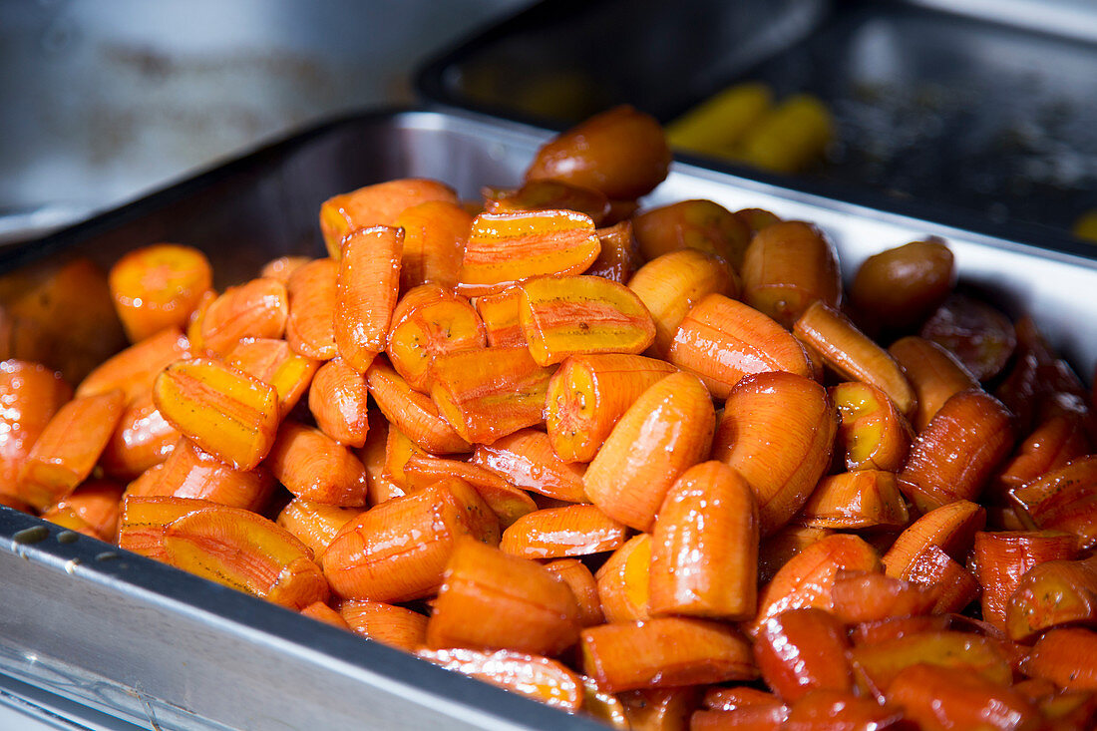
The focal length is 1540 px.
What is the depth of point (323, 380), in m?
0.49
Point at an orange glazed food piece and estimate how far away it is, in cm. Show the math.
Pixel: (406, 543)
Endpoints: (331, 581), (483, 503)
Size in pixels = √((483 − 331)² + (581 − 503)²) = 171 px
Actual size ≈ 5.0 cm
Distance from the camera = focal length × actual size / size in pixels = 1540 × 5.0 / 171 = 45.0 cm
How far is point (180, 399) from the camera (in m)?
0.49
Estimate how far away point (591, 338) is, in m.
0.46
